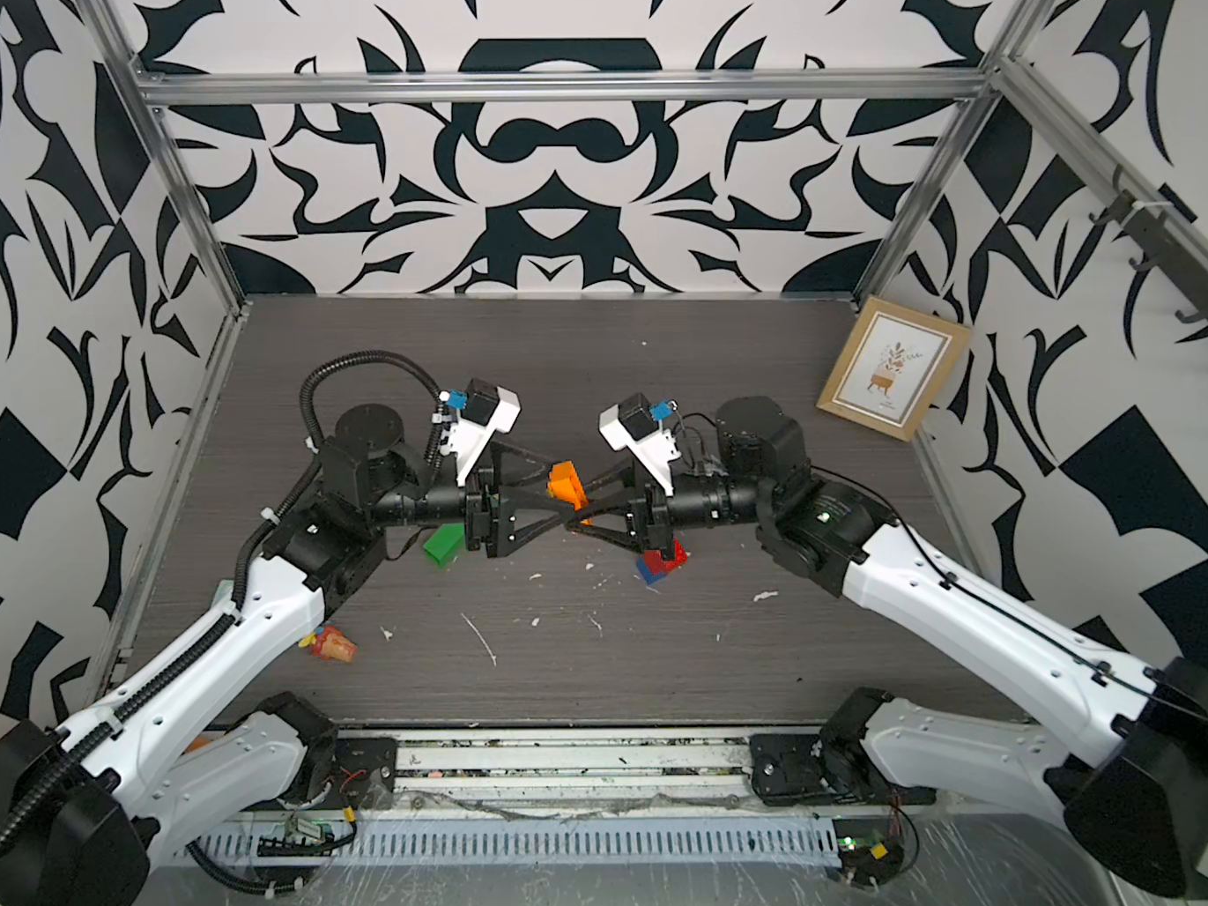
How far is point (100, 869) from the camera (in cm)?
39.0
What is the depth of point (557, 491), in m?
0.642
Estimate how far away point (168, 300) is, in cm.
106.8
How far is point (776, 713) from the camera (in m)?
0.796
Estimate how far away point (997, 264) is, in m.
0.944
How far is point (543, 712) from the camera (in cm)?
80.2
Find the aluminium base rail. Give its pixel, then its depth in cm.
(336, 776), 74.5 cm
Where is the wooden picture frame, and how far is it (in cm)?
(893, 364), 101.8 cm
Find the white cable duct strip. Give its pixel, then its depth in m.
(593, 842), 0.720 m
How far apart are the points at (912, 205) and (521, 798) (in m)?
1.045
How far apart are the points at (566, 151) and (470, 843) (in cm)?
92.6
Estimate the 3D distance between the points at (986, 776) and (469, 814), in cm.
49.9
